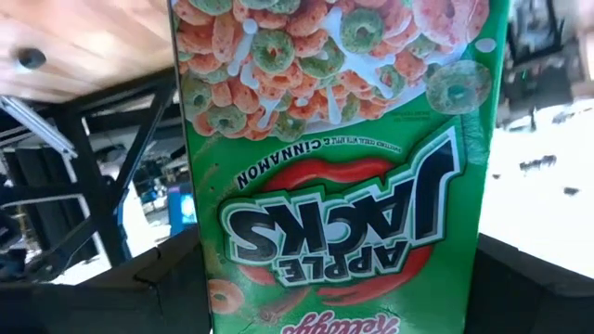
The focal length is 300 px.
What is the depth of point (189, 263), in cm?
7.2
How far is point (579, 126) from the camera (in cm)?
325.3
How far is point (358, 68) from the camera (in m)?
0.066
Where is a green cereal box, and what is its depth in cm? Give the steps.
Location: (339, 89)
Edge pixels: (190, 166), (485, 166)
Apparent span = 485 - 190 = 295 px
Actual span ≈ 6.9 cm
Depth = focal length * actual span / apparent span = 300 * 6.9 / 295 = 7.0 cm
